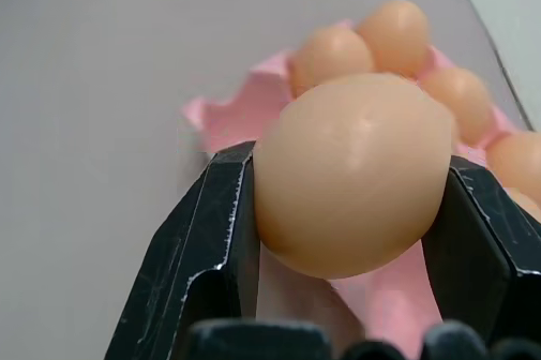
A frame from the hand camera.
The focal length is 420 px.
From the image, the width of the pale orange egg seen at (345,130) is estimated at 0.037 metres.
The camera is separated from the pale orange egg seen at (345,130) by 0.079 metres.
